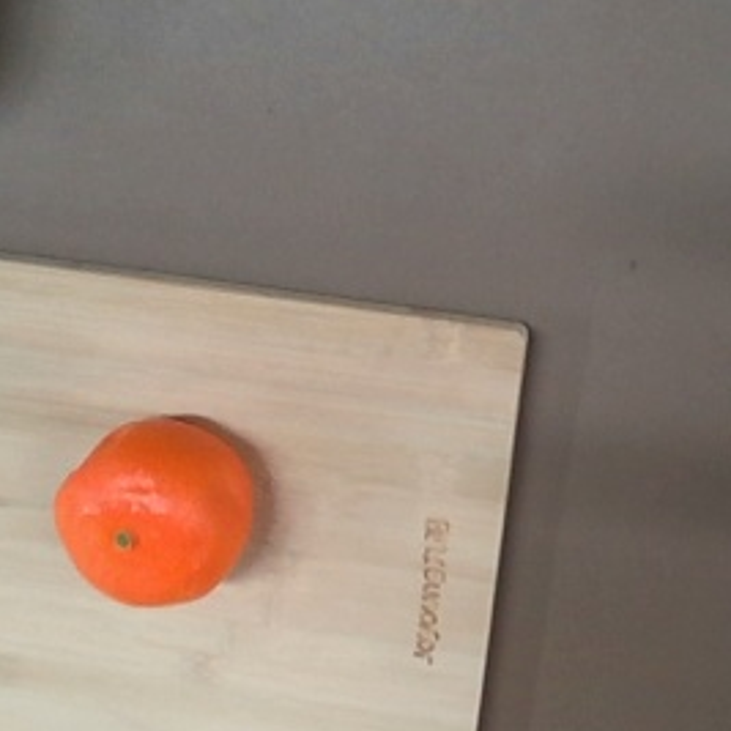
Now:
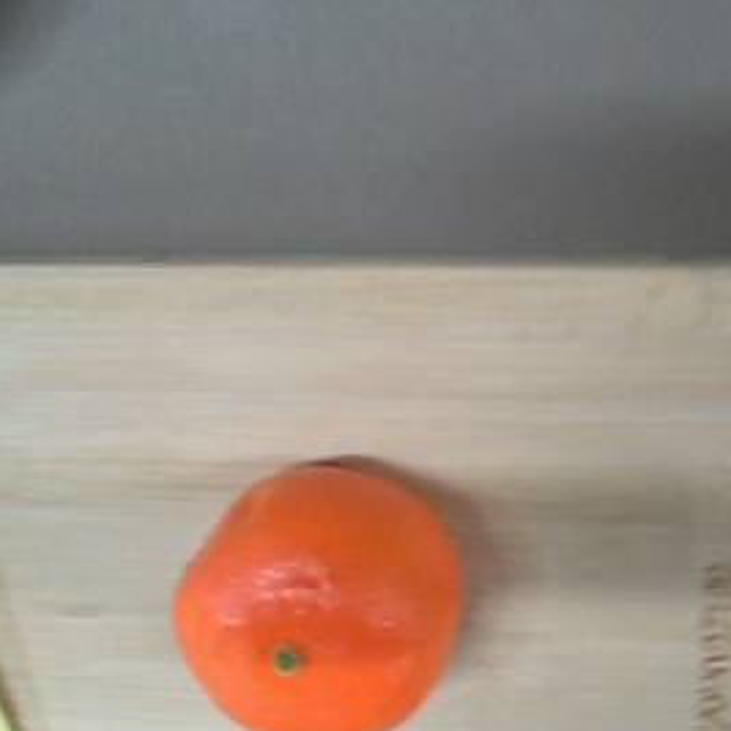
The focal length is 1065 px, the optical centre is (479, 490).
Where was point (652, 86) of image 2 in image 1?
[411, 196]
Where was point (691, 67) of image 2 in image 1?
[436, 187]
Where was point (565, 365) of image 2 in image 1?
[339, 371]
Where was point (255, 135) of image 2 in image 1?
[150, 192]
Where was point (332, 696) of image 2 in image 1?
[151, 568]
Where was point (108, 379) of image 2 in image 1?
[33, 342]
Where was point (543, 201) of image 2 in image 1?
[336, 260]
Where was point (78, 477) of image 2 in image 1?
[4, 407]
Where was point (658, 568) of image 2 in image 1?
[395, 516]
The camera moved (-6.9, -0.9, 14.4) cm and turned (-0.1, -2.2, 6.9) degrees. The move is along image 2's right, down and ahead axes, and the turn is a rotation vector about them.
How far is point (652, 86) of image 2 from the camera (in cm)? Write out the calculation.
In image 1: (411, 196)
Lens distortion: small
With the camera's turn undone = (411, 196) rotated by (0.1, 2.2, -6.9) degrees = (417, 203)
Parallax in x = 417 − 652 = -235 px
Pixels from centre = 417 − 479 = -62 px
Depth = (focal length × move right − pixels from centre × move ahead) / parallax = (1065 × (-6.9) − (-62) × 14.4) / (-235) = (-7348.5 − (-892.8)) / (-235) = -6455.7 / (-235) = 27.5 cm
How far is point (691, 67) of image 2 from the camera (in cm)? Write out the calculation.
In image 1: (436, 187)
Lens distortion: small
With the camera's turn undone = (436, 187) rotated by (0.1, 2.2, -6.9) degrees = (441, 190)
Parallax in x = 441 − 691 = -250 px
Pixels from centre = 441 − 479 = -38 px
Depth = (focal length × move right − pixels from centre × move ahead) / parallax = (1065 × (-6.9) − (-38) × 14.4) / (-250) = (-7348.5 − (-547.2)) / (-250) = -6801.3 / (-250) = 27.2 cm
